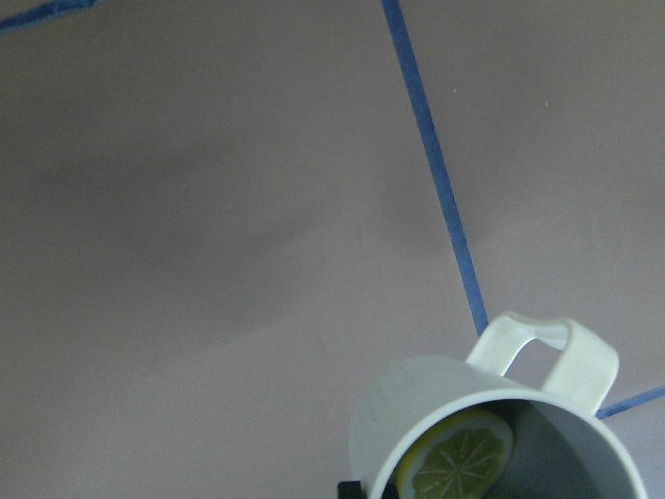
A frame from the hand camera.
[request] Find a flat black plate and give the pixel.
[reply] Not visible
[request] Estimate how far from the lens the lemon is. Give it in cm.
[reply] 20.0 cm
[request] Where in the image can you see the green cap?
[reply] Not found
